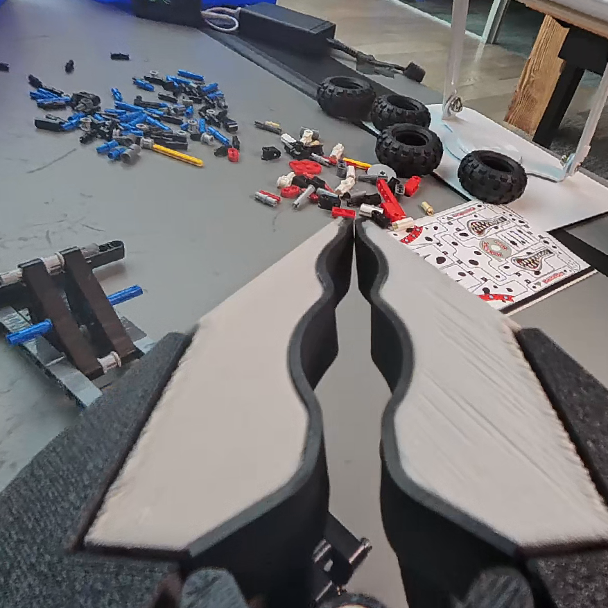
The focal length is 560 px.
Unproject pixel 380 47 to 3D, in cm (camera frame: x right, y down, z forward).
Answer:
(48.3, -152.5, 322.7)

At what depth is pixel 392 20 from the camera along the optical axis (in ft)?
12.722

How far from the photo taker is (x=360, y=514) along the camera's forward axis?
0.728 feet

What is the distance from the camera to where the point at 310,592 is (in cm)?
17.7

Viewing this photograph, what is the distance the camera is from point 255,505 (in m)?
0.070

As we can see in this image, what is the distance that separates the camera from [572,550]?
0.062 metres

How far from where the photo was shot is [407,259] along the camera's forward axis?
0.114 meters

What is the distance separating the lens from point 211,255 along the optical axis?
13.16 inches

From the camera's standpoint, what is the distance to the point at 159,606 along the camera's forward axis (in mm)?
62

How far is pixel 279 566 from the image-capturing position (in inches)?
2.99
